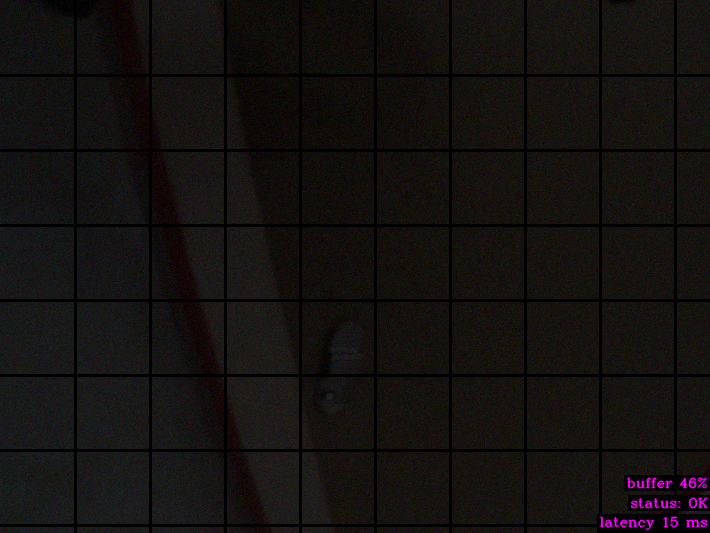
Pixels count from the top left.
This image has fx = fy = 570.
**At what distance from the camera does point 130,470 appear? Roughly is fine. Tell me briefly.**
122 mm.

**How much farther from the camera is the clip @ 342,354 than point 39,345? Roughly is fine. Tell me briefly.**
About 37 mm.

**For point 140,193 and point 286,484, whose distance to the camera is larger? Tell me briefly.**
I think point 286,484.

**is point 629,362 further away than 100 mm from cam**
yes

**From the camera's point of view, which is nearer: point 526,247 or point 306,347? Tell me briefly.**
Point 306,347 is in front.

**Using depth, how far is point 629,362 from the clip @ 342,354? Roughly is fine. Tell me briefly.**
Around 136 mm.

